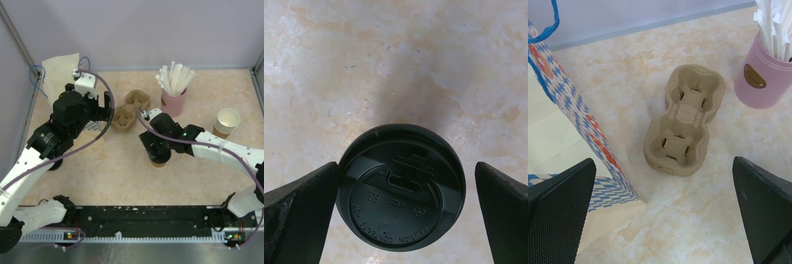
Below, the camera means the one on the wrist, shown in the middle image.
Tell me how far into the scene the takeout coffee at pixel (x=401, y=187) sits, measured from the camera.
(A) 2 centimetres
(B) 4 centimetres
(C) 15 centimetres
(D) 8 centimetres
C
